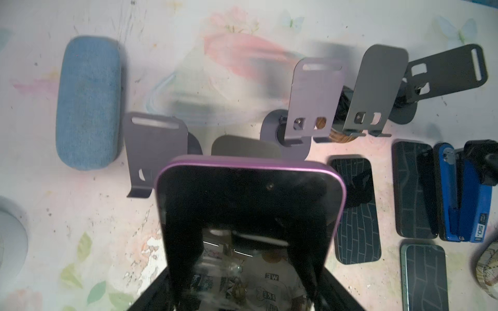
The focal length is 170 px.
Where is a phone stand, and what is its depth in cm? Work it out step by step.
Pixel: (245, 146)
Endpoints: (212, 144), (279, 148)
Apparent span = √((279 - 212)² + (148 - 144)²) = 67 px
Physical span ≈ 10.2 cm
Depth = focal length × physical span / apparent span = 170 × 10.2 / 67 = 25.9 cm
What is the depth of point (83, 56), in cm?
21.6
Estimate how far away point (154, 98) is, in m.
0.253
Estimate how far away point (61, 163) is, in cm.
22.5
